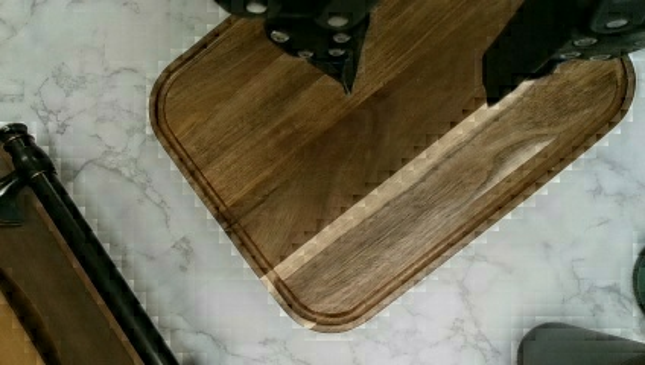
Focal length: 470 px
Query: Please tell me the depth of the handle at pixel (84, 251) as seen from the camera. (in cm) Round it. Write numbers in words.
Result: Thirty-eight centimetres
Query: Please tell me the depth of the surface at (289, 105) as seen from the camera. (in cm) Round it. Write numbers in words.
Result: Forty-five centimetres
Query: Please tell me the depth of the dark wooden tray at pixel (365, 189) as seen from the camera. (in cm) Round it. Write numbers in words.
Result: Forty-three centimetres
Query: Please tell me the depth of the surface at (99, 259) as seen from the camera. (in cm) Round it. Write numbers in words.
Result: Thirty-eight centimetres
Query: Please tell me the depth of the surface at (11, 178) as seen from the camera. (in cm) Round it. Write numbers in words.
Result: Thirty-eight centimetres
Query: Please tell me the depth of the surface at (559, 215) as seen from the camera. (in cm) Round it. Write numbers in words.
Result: Forty-three centimetres
